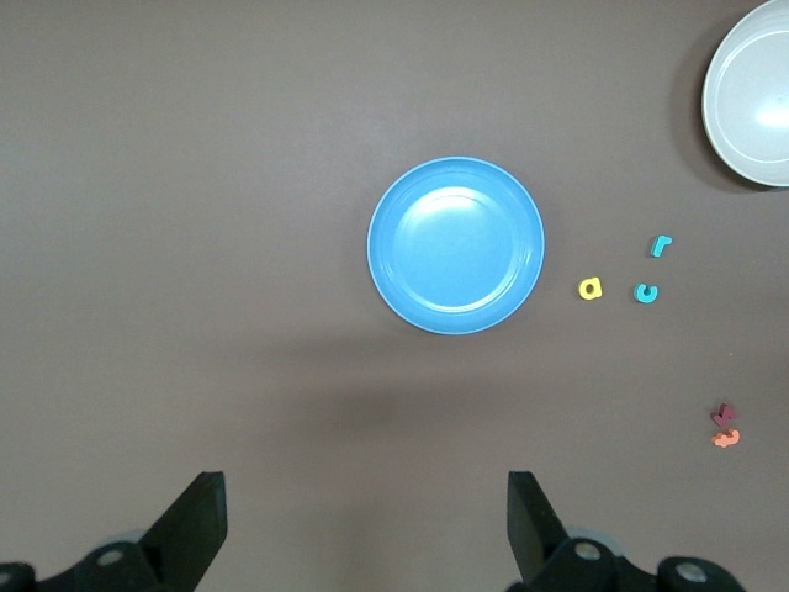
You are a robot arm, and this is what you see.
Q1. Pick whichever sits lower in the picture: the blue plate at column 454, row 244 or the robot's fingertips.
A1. The robot's fingertips

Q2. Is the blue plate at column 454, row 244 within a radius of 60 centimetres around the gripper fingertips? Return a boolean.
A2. True

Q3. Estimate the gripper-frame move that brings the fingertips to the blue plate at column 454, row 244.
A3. Right 7.4 centimetres; up 9.3 centimetres; forward 39.4 centimetres

